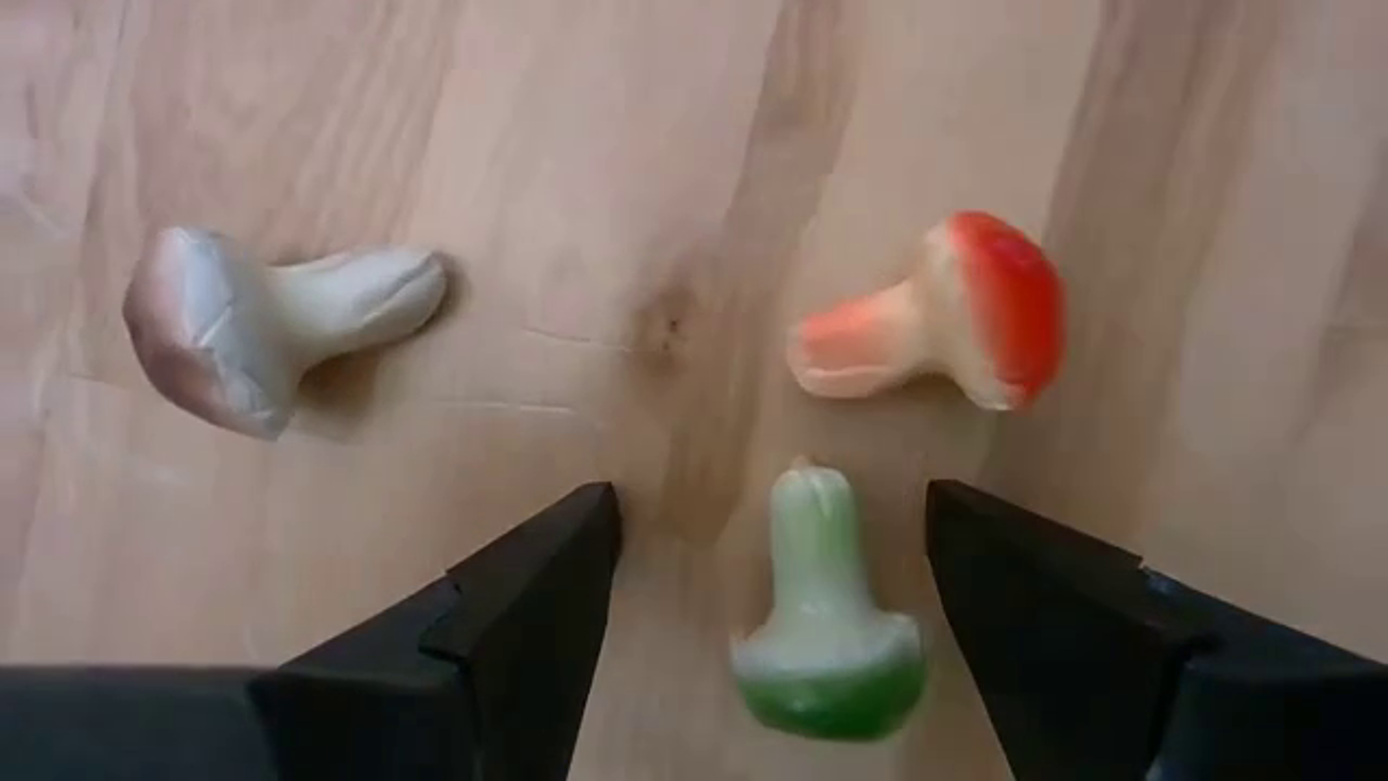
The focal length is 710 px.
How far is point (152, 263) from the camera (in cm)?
8.1
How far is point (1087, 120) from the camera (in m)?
0.105
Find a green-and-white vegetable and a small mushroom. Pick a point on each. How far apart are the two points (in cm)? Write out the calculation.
Green-and-white vegetable: at (831, 660), depth ≈ 8.9 cm
Small mushroom: at (233, 317), depth ≈ 8.2 cm
Gap in the image plane ≈ 8.4 cm
Depth gap = 8.9 - 8.2 = 0.7 cm
Total distance = √(gap in the image plane² + depth gap²) = √(8.4² + 0.7²) = 8.4 cm
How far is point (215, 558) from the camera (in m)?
0.107
